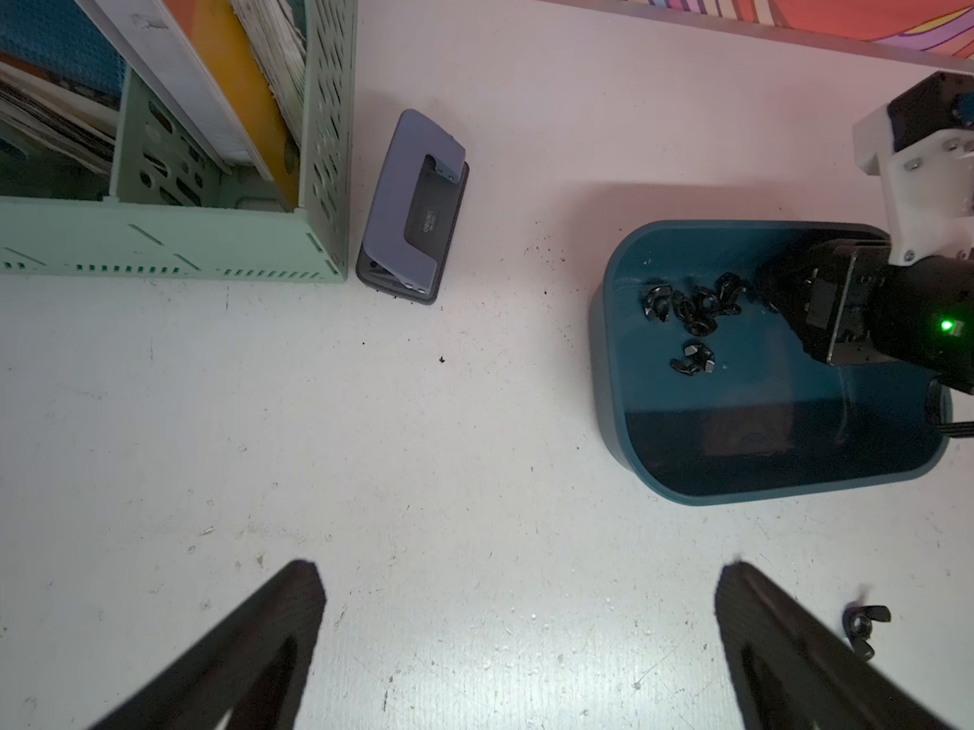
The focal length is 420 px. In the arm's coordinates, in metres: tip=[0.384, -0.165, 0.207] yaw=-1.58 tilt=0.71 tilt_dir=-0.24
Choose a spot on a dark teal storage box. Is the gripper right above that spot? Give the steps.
Dark teal storage box: at (784, 424)
Spot straight below the gripper: (462, 495)
Gap right in the picture ≈ 0.253 m
Gap up in the picture ≈ 0.044 m
Picture right, in the arm's axes = (cos(yaw), sin(yaw)) = (cos(-1.58), sin(-1.58)) = (-0.009, -1.000)
Picture up, in the arm's axes = (-sin(yaw), cos(yaw)) = (1.000, -0.009)
Move = gap right × picture right + gap up × picture up = 0.253 × (-0.009, -1.000) + 0.044 × (1.000, -0.009) = (0.042, -0.253) m
New position = tip + move = (0.384, -0.165) + (0.042, -0.253) = (0.426, -0.418) m
Length of the move = √(0.042² + (-0.253)²) = 0.256 m
Lined up (within 0.02 m)? 0.256 ≥ 0.02, so no
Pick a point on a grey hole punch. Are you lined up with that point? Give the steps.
Grey hole punch: at (388, 266)
Spot straight below the gripper: (462, 495)
Gap right in the picture ≈ -0.050 m
Gap up in the picture ≈ 0.131 m
Picture right, in the arm's axes = (cos(yaw), sin(yaw)) = (cos(-1.58), sin(-1.58)) = (-0.009, -1.000)
Picture up, in the arm's axes = (-sin(yaw), cos(yaw)) = (1.000, -0.009)
Move = gap right × picture right + gap up × picture up = -0.050 × (-0.009, -1.000) + 0.131 × (1.000, -0.009) = (0.131, 0.049) m
New position = tip + move = (0.384, -0.165) + (0.131, 0.049) = (0.515, -0.116) m
Length of the move = √(0.131² + 0.049²) = 0.140 m
Lined up (within 0.02 m)? 0.140 ≥ 0.02, so no
